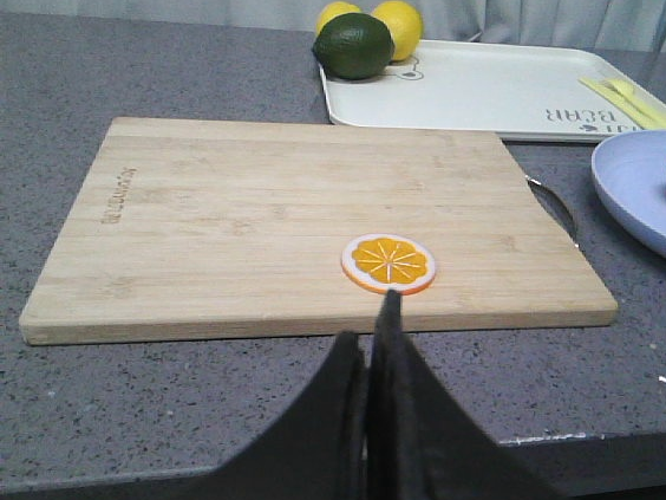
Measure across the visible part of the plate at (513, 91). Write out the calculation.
Real size ≈ 32.4 cm
Opposite edges: (321, 80), (602, 98)
Size in pixels = √((602 − 321)² + (98 − 80)²) = 282 px
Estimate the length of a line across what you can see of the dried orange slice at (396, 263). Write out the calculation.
Real size ≈ 5.7 cm
Opposite edges: (341, 261), (434, 266)
Size in pixels = √((434 − 341)² + (266 − 261)²) = 93 px
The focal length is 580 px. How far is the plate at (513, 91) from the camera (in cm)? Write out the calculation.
Distance from the camera = focal length × real size / size in pixels = 580 × 32.4 / 282 = 66.6 cm
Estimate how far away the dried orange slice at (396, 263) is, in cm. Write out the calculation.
Distance from the camera = focal length × real size / size in pixels = 580 × 5.7 / 93 = 35.5 cm
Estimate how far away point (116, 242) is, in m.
0.344
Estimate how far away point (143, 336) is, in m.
0.302
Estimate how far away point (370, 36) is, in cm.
60.5
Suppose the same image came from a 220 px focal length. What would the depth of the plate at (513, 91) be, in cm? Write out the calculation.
Distance from the camera = focal length × real size / size in pixels = 220 × 32.4 / 282 = 25.3 cm
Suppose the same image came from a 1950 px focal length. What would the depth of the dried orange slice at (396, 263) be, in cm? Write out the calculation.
Distance from the camera = focal length × real size / size in pixels = 1950 × 5.7 / 93 = 119.5 cm
